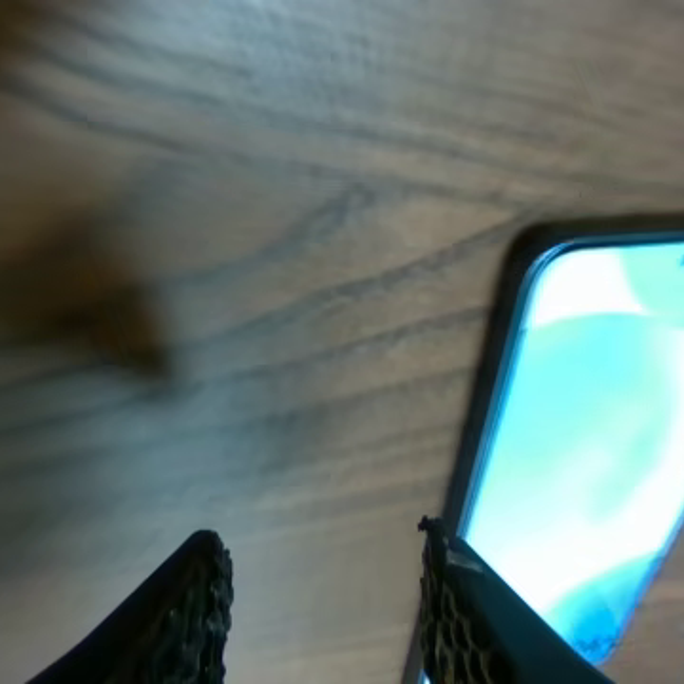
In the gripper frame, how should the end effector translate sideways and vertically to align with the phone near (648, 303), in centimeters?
You'd move 6.5 cm right and 2.4 cm up.
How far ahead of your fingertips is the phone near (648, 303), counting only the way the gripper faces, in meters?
Roughly 0.046 m.
